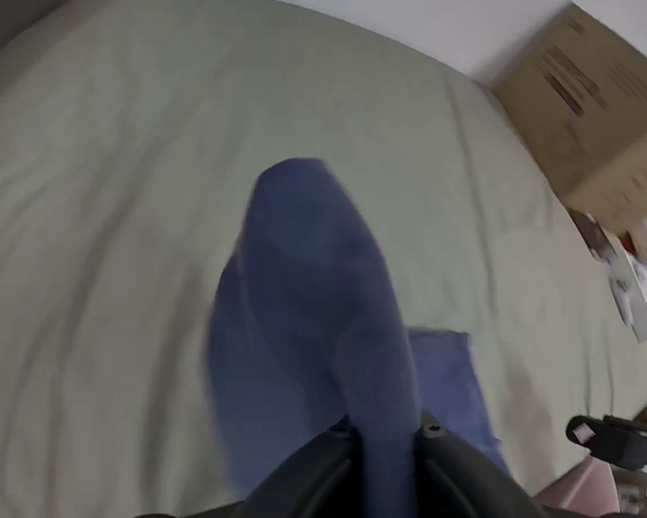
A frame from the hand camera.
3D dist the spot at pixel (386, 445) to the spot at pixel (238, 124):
44.5 cm.
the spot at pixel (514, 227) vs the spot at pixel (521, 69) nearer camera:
The spot at pixel (514, 227).
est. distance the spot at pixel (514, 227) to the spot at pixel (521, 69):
75.1 cm.
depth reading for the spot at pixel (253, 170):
38.9 cm.
